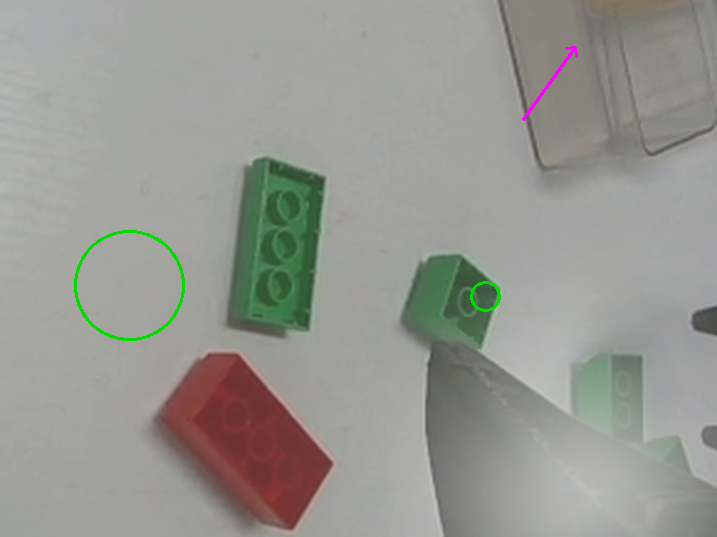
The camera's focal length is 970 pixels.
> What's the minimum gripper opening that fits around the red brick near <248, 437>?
~3.6cm
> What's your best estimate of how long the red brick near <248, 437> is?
~6.7cm
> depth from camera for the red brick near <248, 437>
~35.0cm
